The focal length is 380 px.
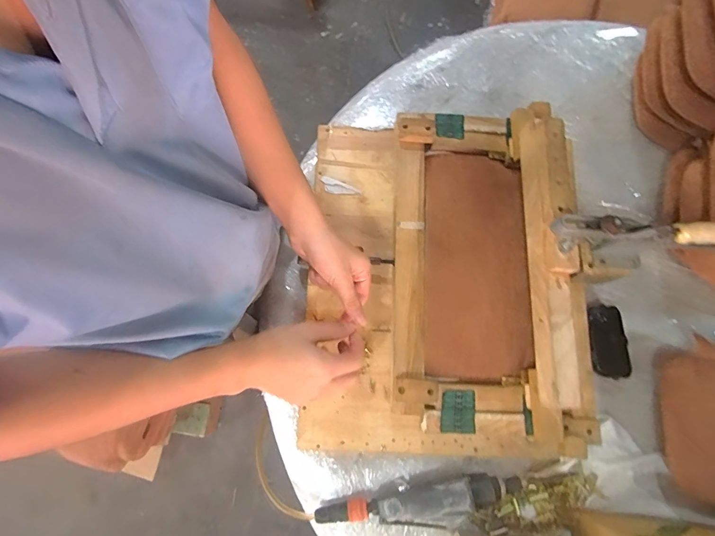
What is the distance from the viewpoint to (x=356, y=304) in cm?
47.3

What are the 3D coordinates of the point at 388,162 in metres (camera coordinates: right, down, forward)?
(0.053, -0.185, 0.663)

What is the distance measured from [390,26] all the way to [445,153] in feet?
4.99

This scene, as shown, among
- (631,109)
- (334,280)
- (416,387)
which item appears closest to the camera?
(334,280)

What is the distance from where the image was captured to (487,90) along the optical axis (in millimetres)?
734

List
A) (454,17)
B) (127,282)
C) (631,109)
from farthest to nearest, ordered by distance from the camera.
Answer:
(454,17) → (631,109) → (127,282)

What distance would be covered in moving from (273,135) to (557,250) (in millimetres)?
384

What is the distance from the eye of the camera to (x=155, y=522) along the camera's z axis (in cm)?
125.7

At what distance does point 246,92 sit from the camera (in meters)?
0.39

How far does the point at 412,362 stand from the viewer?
1.796 feet

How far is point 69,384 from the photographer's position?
1.090ft

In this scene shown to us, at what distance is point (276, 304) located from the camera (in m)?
0.63

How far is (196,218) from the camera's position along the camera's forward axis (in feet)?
0.94

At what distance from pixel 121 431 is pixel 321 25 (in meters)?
1.77

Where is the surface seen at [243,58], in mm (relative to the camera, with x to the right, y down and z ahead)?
(-119, -218, 393)

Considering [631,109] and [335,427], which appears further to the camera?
[631,109]

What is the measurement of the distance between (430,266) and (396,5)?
5.829ft

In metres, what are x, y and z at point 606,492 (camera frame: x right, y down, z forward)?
(0.358, 0.323, 0.545)

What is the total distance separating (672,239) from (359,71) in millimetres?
1665

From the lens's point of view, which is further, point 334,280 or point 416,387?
point 416,387

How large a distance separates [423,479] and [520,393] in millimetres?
188

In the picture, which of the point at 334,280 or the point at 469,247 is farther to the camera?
the point at 469,247

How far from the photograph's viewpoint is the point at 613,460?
55.4cm
